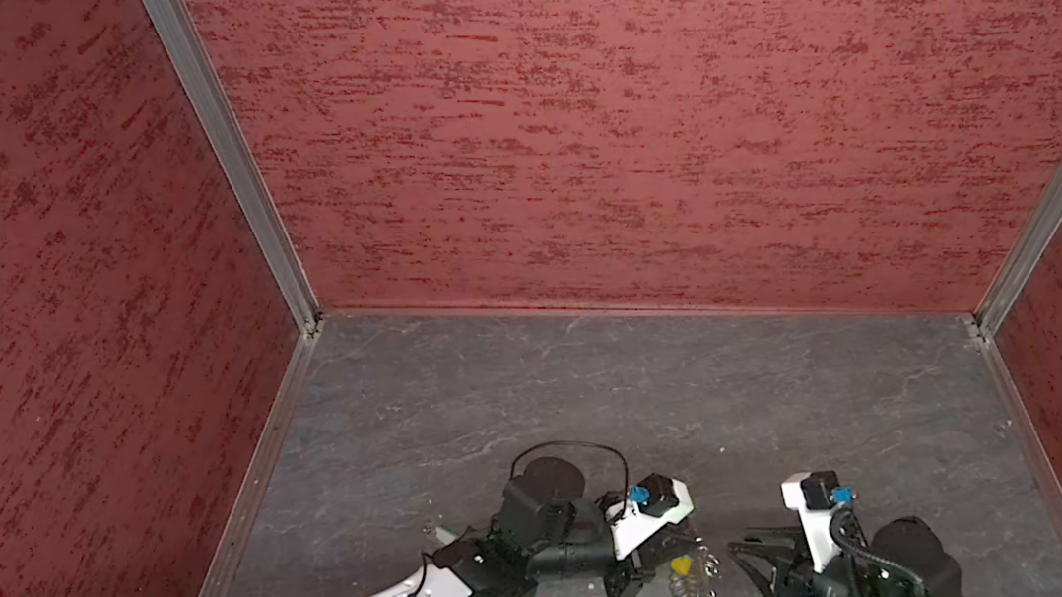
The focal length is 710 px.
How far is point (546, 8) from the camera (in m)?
0.872
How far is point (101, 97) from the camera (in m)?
0.775
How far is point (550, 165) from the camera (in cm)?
104.1
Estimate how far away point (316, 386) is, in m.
1.146
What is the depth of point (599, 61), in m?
0.919
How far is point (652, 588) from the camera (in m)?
0.922
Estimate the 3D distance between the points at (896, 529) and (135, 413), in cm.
83.9
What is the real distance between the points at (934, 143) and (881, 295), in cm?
29.2
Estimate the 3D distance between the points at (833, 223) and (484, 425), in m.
0.630
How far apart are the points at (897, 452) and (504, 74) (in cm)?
77.4
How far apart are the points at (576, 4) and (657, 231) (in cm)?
36.3
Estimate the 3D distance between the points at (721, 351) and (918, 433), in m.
0.331
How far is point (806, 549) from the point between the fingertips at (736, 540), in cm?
10.3
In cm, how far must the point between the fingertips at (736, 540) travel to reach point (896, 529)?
19.2
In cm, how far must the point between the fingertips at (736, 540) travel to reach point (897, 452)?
41.5
